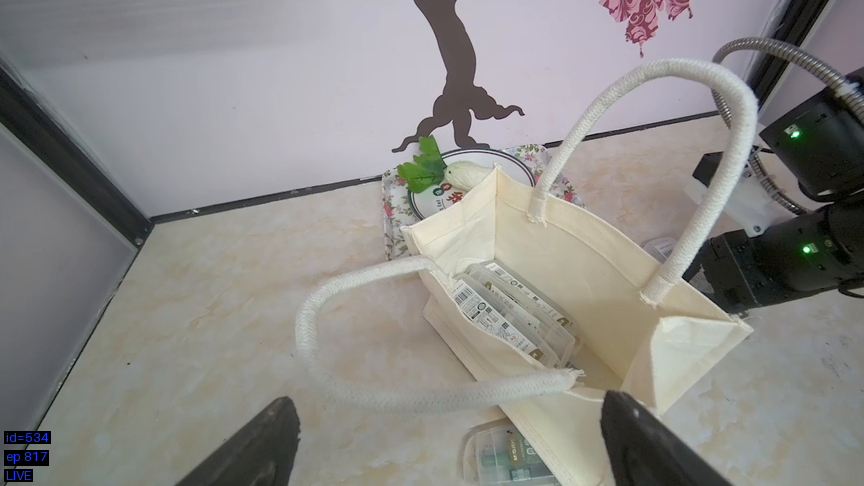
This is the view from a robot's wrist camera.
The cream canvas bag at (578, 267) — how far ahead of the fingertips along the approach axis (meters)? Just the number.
0.198

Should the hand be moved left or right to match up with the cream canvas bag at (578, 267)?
right

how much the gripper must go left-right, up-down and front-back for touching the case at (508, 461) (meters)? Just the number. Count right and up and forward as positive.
[+0.055, -0.200, +0.103]

